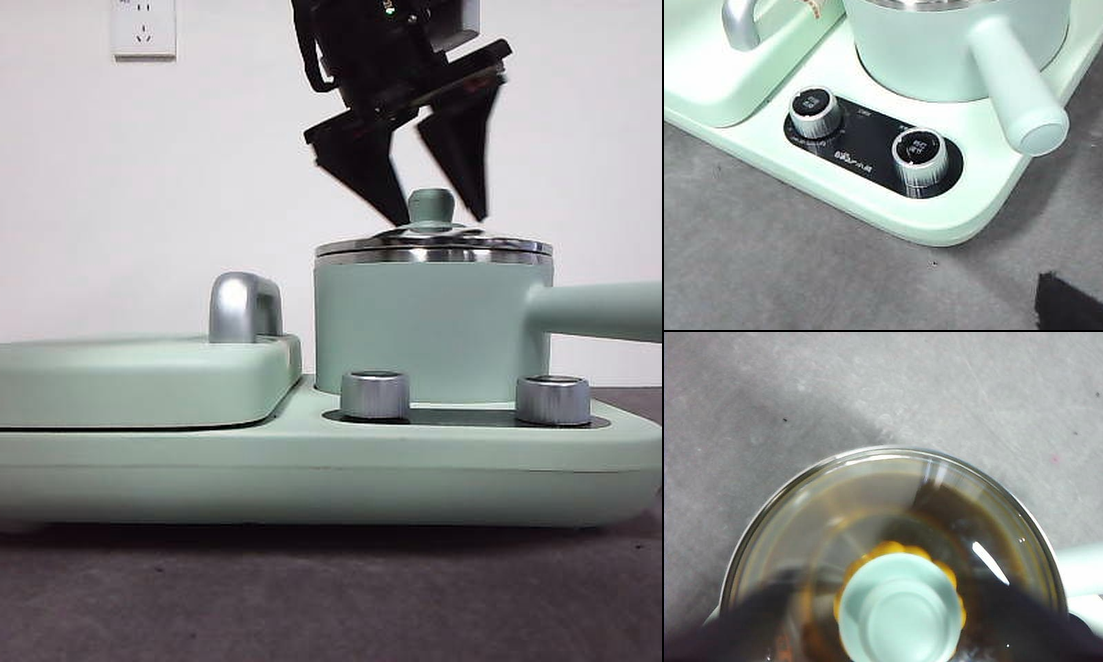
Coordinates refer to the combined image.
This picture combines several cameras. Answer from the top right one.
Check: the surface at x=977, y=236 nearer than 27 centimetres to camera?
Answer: nope
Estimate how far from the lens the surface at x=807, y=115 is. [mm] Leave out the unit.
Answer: 386
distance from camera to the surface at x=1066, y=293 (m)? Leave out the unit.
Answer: 0.113
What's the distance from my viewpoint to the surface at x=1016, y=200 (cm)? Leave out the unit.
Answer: 41.0
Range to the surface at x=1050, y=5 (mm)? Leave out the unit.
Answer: 363
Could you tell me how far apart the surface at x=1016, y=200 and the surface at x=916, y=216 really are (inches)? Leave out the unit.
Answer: 3.7
